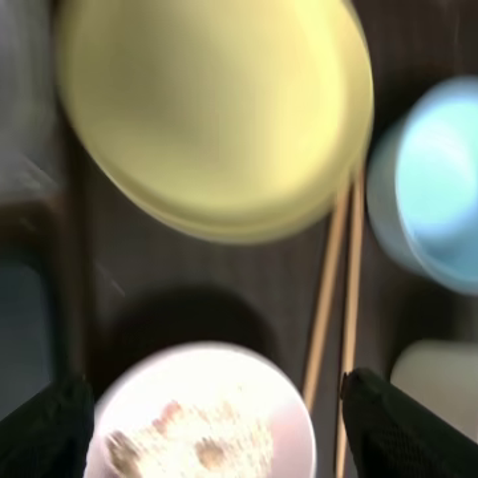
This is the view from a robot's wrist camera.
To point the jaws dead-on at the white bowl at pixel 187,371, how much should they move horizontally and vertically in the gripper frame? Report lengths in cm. left 1 centimeter, then down 11 centimeters
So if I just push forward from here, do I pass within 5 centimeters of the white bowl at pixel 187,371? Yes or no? no
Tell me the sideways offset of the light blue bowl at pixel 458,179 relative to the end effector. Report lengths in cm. right 17 centimeters
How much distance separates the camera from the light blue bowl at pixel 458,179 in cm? around 30 centimeters
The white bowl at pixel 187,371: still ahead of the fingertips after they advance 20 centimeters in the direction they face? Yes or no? no
